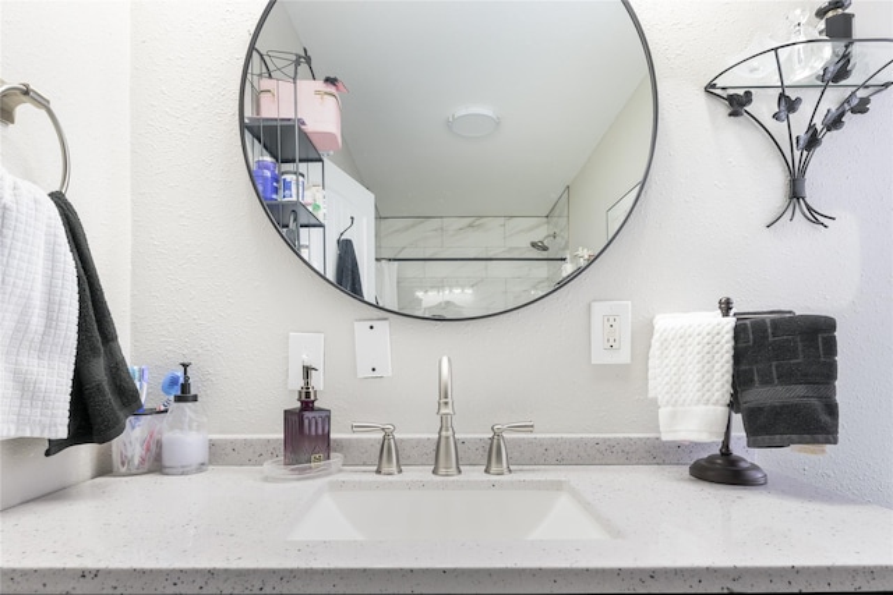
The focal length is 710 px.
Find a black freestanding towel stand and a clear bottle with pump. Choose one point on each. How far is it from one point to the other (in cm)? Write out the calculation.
Black freestanding towel stand: pixel (726, 457), depth ≈ 120.6 cm
Clear bottle with pump: pixel (184, 432), depth ≈ 126.7 cm
Difference in the image plane ≈ 94.3 cm
Depth difference = 126.7 - 120.6 = 6.1 cm
Distance = √(difference in the image plane² + depth difference²) = √(94.3² + 6.1²) = 94.5 cm
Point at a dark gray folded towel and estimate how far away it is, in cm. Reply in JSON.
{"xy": [92, 354], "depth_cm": 110.7}
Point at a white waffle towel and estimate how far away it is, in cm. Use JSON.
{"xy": [692, 374], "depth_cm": 120.4}
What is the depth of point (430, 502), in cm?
121.3
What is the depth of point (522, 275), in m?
1.347
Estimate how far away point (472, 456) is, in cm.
132.1
